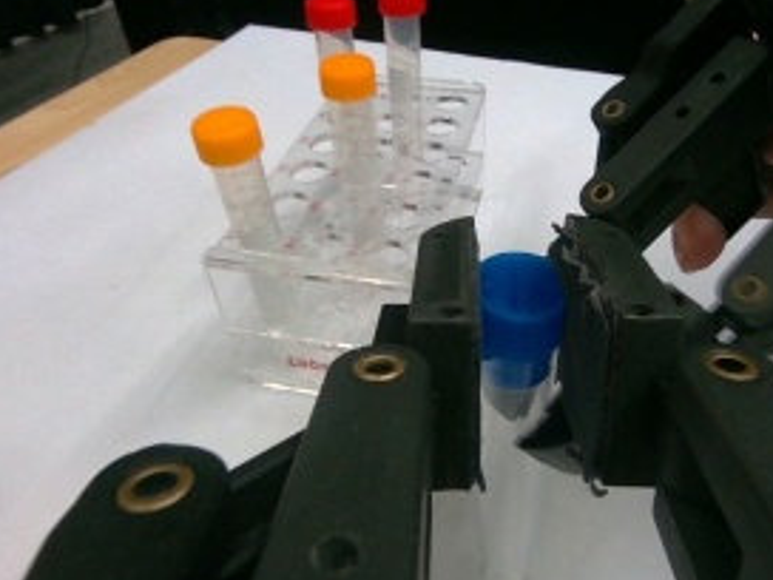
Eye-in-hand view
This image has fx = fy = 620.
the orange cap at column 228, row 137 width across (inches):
0.8
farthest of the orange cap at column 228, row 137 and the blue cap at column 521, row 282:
orange cap
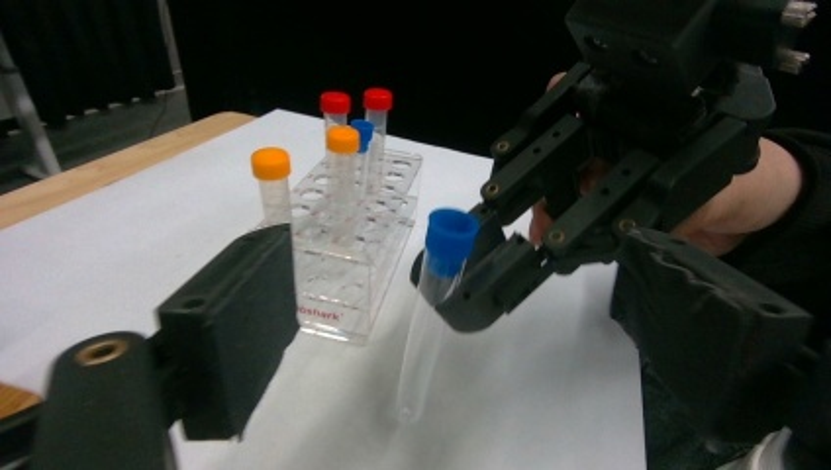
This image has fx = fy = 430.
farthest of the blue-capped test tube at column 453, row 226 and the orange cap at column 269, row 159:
orange cap
